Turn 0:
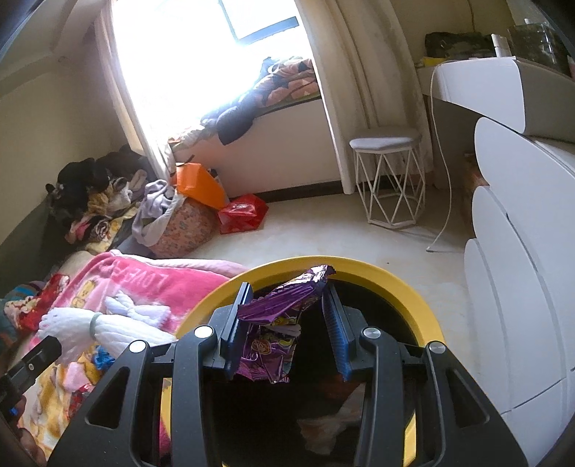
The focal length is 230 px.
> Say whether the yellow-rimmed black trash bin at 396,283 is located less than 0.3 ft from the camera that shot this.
Nope.
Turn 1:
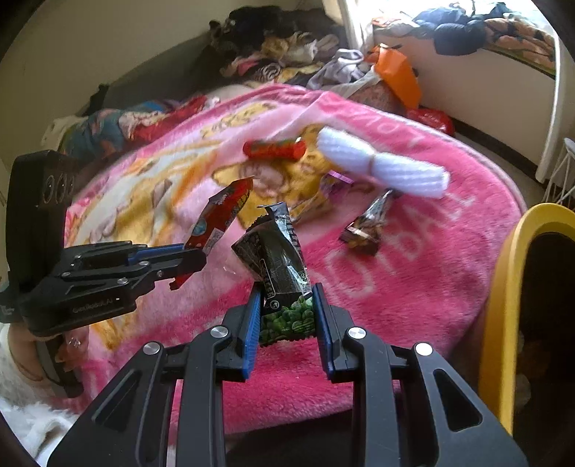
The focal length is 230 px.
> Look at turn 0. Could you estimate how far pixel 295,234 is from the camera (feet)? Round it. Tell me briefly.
About 4 ft.
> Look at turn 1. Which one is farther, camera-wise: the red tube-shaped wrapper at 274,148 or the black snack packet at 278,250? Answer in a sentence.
It's the red tube-shaped wrapper.
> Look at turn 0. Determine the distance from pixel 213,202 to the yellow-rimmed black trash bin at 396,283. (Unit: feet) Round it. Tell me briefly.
5 ft or so.
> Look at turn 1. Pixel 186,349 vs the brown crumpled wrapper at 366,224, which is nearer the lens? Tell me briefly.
Pixel 186,349, by the look of it.
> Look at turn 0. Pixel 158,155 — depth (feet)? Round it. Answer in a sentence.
Pixel 158,155 sits about 5 ft away.
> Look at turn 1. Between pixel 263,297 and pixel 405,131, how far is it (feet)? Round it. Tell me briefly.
Straight line: 1 ft.
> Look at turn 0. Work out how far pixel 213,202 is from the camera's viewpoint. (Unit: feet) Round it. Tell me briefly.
Roughly 5 ft from the viewpoint.
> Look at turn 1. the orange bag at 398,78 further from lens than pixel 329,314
Yep.
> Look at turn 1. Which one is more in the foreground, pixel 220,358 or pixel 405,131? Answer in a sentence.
It looks like pixel 220,358 is nearer.
